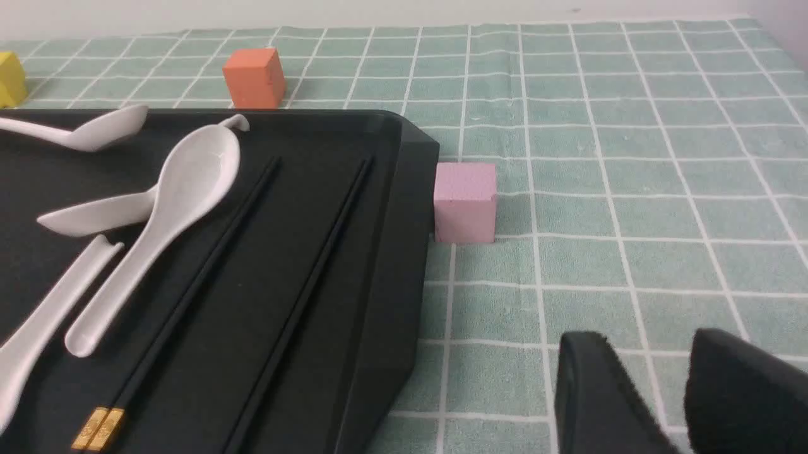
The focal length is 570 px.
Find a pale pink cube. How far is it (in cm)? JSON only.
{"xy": [464, 202], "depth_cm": 31.2}
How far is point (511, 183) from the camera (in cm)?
36.9
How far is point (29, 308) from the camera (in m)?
0.31
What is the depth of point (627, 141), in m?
0.39
